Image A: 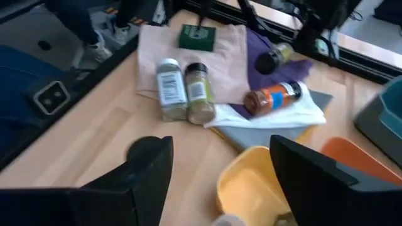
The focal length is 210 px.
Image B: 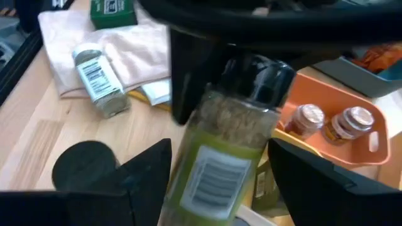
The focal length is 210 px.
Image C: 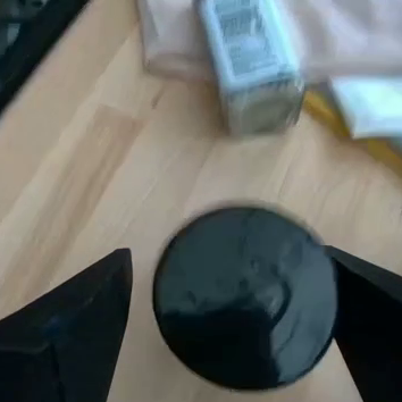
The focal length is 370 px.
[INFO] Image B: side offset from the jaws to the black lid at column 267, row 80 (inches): 0.7 right
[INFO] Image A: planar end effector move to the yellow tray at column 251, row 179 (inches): 2.7 right, 5.8 down
